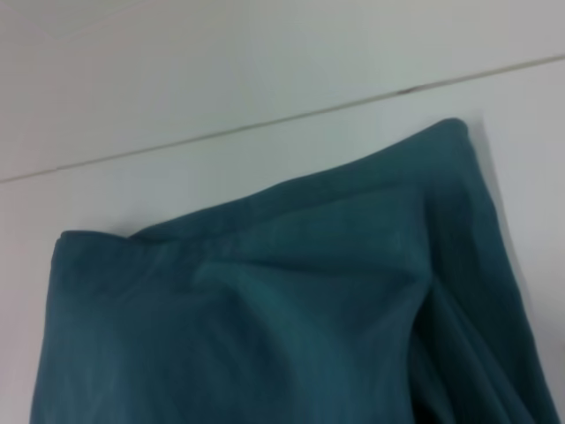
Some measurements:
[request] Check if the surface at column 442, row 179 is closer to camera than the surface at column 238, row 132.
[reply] yes
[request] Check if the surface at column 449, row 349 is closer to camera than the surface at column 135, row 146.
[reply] yes
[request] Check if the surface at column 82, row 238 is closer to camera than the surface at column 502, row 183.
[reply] no
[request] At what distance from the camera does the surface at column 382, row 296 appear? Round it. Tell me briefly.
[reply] 10 inches.
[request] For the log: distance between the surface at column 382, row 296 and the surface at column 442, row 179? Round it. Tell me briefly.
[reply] About 3 inches.
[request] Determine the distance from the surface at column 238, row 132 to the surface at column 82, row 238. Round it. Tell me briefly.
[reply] I get 5 inches.
